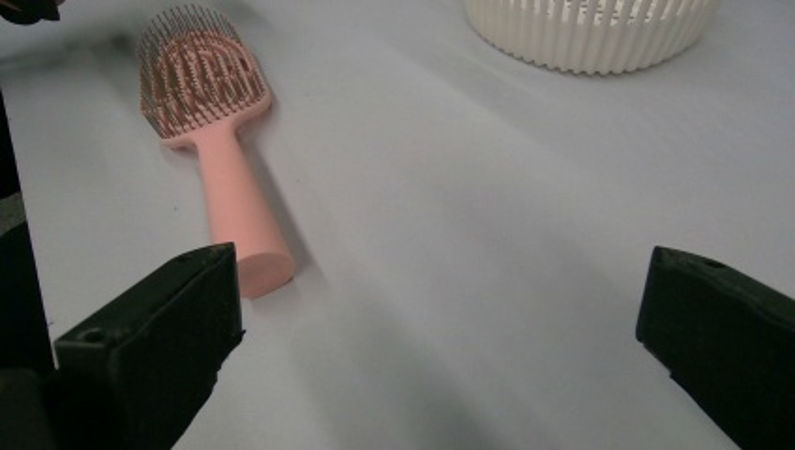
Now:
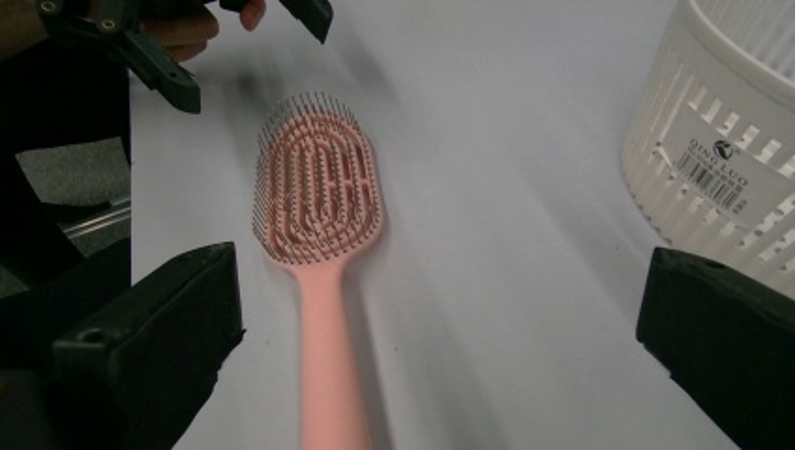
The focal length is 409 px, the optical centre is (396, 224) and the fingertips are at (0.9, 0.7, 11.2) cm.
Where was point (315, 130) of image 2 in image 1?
[196, 44]
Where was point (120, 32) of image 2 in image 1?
out of view
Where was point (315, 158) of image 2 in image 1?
[199, 65]
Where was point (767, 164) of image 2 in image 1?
out of view
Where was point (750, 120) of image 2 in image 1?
out of view
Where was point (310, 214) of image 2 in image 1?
[198, 100]
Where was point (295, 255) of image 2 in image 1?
[187, 128]
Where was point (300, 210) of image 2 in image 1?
[189, 99]
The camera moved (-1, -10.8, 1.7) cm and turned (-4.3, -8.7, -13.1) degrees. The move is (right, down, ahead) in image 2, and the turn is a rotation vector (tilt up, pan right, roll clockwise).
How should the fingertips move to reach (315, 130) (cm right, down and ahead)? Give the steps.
In image 1: (196, 44)
Lens distortion: small
Corrected for the turn = (196, 44) rotated by (4.3, 8.7, 13.1) degrees = (309, -17)
Shift in y = -17 − 130 = -147 px
Pixels from centre = -17 − 224 = -241 px
Depth = (focal length × move down − pixels from centre × move ahead) / shift = (409 × (-10.8) − (-241) × 1.7) / (-147) = (-4417.2 − (-409.7)) / (-147) = -4007.5 / (-147) = 27.3 cm
Right of the camera = (x − centre x) × depth / focal length = (315 − 396) × 27.3 / 409 = -5.4 cm
Down from the camera = (y − centre y) × depth / focal length = (130 − 224) × 27.3 / 409 = -6.3 cm
From the fingertips = (right, down, depth) − fingertips = (-5.4, -6.3, 27.3) − (0.9, 0.7, 11.2) = (-6.3, -7.0, 16.1) cm
Would the fingertips close on that exact spot? no
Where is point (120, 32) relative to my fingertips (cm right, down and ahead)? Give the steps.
In image 1: out of view, so can't triangulate
Estimated depth ≈ 19.7 cm
Right of the camera ≈ -13.4 cm
Down from the camera ≈ -9.4 cm
From the fingertips = (right, down, depth) − fingertips = (-13.4, -9.4, 19.7) − (0.9, 0.7, 11.2) = (-14.3, -10.1, 8.5) cm
Would the fingertips close on that exact spot? no
